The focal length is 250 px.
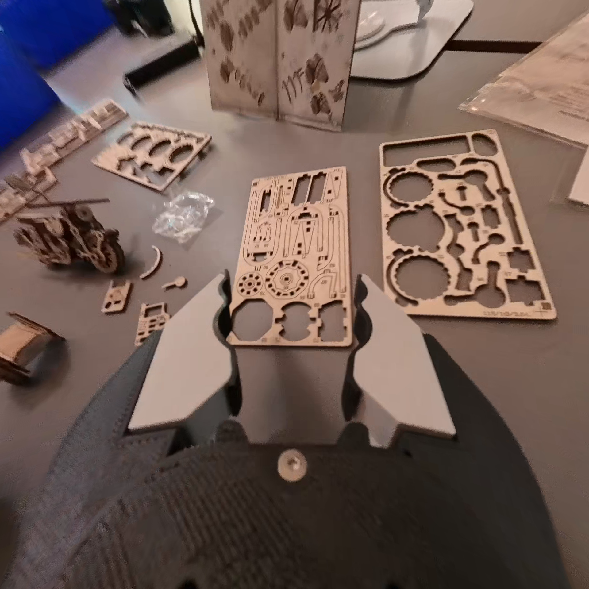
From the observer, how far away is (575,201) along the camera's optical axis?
165 millimetres

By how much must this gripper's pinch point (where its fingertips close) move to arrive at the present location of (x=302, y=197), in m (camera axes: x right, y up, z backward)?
(0.007, 0.074, -0.073)

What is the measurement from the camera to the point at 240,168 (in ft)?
0.864

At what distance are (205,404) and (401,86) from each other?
1.125ft

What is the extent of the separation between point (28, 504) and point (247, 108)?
0.396 m

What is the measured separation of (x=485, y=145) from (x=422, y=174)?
56 mm

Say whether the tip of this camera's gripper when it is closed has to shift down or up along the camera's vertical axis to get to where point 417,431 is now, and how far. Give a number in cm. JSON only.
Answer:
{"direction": "down", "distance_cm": 4.8}

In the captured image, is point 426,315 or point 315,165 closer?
point 426,315

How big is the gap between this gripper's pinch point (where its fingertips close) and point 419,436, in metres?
0.109

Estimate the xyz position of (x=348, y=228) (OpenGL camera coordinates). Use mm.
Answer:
(44, 53, -199)

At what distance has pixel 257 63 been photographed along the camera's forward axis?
25.8 centimetres

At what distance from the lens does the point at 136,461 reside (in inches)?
2.12

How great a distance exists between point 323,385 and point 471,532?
113 mm

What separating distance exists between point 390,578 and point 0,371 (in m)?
0.273

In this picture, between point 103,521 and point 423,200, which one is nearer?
point 103,521

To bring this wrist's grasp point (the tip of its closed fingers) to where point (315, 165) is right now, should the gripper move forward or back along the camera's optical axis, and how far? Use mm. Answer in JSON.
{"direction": "forward", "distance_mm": 86}

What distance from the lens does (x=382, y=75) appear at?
0.880ft

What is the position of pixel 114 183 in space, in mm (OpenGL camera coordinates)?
(-223, 137, -306)

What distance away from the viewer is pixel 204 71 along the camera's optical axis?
0.387m

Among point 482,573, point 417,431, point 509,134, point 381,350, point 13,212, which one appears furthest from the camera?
point 13,212

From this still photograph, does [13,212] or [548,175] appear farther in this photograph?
[13,212]

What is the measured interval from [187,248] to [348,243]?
147mm

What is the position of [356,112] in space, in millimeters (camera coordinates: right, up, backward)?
(65, 189, -257)

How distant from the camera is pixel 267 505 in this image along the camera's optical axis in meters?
0.045

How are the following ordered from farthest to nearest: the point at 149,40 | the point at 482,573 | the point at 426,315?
the point at 149,40 → the point at 426,315 → the point at 482,573

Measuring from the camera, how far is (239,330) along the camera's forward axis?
0.182 metres

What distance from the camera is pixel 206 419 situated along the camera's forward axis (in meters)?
0.066
